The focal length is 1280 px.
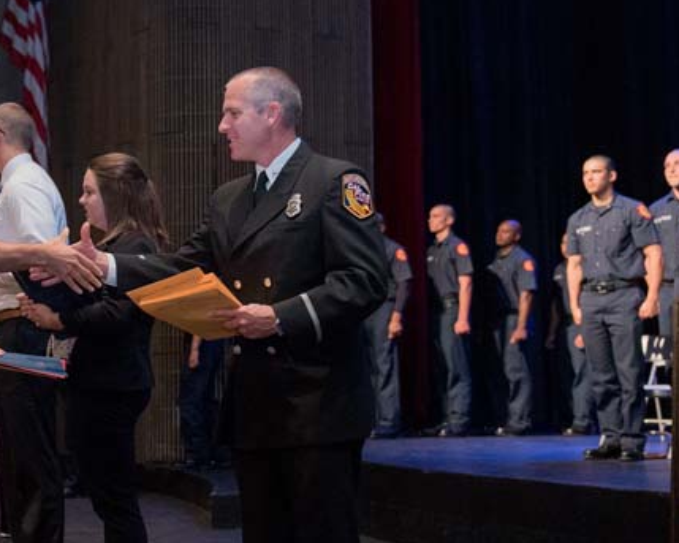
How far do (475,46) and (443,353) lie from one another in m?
2.99

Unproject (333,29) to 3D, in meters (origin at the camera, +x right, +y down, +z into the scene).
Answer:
(-0.05, -1.75, 9.24)

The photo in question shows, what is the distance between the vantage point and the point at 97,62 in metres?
9.68

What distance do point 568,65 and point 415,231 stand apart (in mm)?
2461

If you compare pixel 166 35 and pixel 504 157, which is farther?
pixel 504 157

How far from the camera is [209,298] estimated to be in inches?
112

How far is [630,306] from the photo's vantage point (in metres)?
6.91

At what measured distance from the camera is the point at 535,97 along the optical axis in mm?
11770

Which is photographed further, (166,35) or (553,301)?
(553,301)

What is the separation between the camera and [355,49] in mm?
9344

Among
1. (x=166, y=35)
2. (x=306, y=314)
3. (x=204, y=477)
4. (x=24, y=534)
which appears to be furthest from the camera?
(x=166, y=35)

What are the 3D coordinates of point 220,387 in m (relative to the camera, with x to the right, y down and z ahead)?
(-0.81, 0.79, 8.63)

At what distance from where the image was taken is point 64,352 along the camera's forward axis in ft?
13.2

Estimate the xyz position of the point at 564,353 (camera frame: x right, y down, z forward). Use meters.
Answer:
(1.97, 0.72, 11.38)

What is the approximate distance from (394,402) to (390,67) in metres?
2.91

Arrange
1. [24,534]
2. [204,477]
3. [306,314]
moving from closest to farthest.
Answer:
1. [306,314]
2. [24,534]
3. [204,477]

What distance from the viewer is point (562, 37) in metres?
11.9

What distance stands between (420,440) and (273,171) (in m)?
5.55

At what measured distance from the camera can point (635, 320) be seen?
688 cm

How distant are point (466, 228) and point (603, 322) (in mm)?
4712

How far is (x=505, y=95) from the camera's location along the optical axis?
1168cm

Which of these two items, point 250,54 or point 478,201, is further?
point 478,201

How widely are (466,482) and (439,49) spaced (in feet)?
21.1
